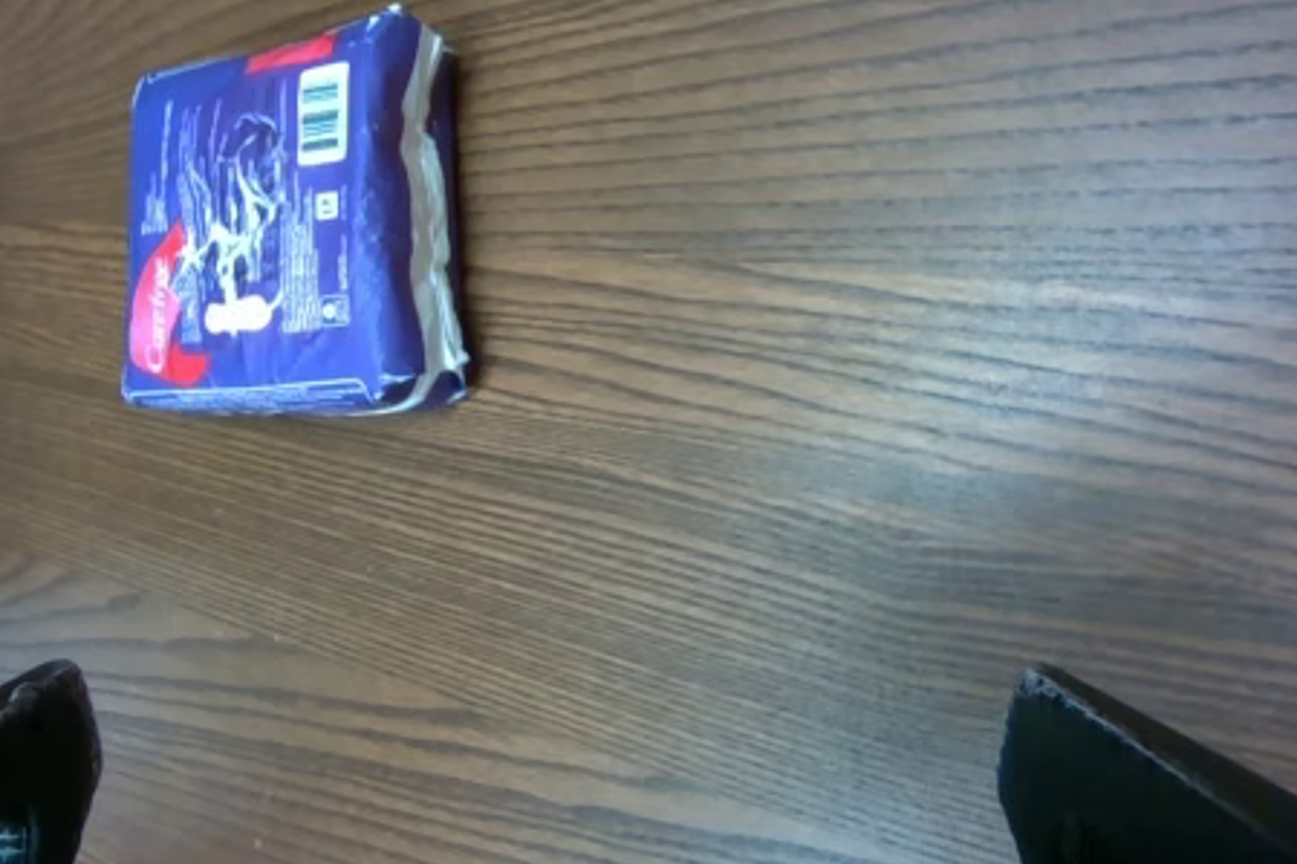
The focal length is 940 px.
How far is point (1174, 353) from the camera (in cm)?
23.8
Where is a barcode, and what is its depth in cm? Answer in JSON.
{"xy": [324, 82], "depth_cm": 30.4}
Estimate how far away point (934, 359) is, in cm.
26.6
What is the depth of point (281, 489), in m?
0.380
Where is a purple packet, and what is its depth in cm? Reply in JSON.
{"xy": [293, 169], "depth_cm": 30.7}
